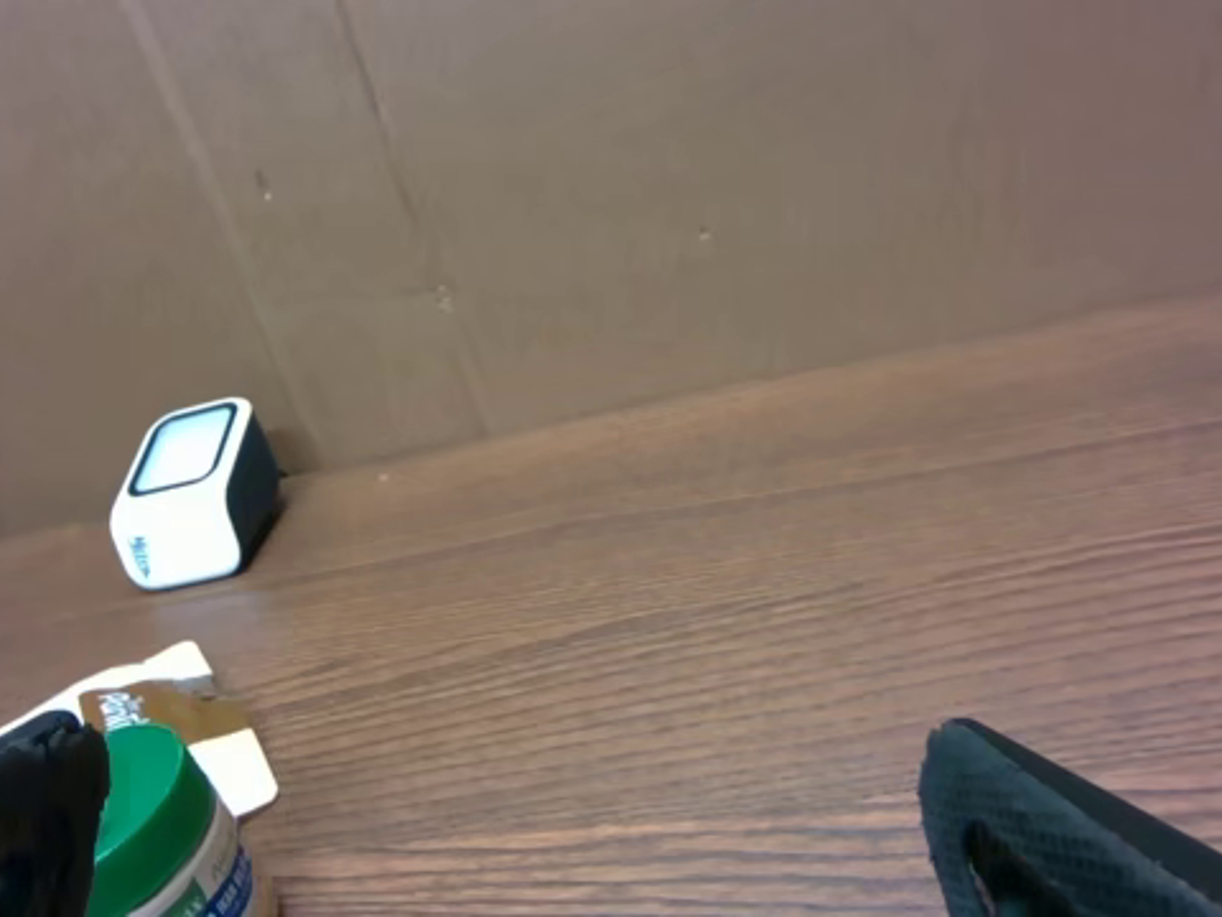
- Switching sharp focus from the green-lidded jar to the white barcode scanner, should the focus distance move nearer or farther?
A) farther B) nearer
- A
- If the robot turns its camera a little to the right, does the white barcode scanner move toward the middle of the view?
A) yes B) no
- B
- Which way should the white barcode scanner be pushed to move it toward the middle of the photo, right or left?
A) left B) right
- B
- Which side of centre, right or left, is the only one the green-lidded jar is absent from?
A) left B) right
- B
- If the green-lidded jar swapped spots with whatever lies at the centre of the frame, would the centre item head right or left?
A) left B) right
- A
